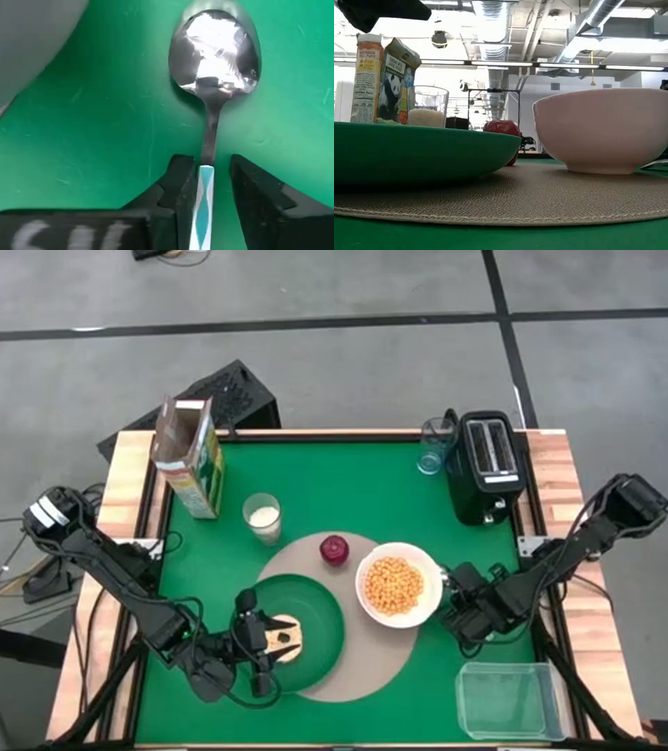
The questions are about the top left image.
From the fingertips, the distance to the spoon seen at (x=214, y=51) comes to 2 inches.
